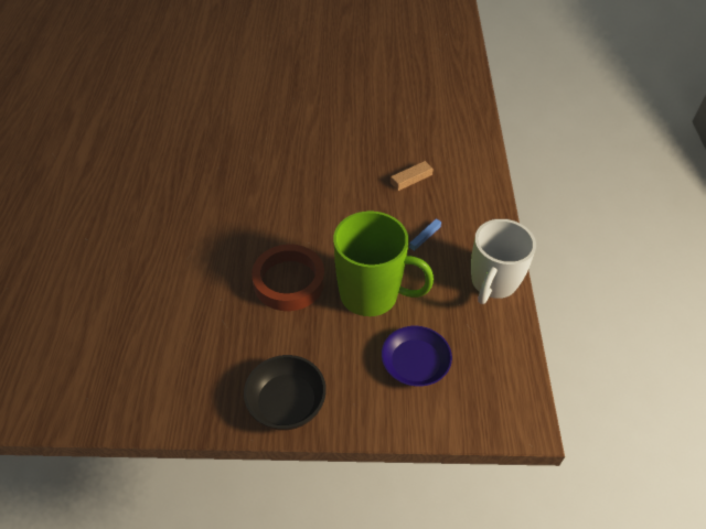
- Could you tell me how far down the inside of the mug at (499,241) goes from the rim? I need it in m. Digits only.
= 0.077
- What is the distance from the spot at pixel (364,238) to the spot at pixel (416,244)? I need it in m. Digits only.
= 0.103
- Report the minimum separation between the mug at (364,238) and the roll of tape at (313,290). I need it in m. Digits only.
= 0.020
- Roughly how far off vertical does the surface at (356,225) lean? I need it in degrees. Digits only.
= 1
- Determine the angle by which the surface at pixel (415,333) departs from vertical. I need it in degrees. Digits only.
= 44
